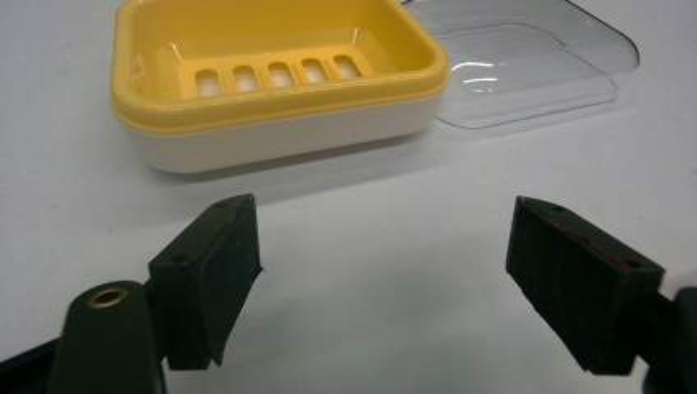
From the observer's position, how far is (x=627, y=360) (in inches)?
2.99

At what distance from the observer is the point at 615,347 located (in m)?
0.07

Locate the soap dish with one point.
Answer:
[272,77]

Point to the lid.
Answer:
(528, 56)
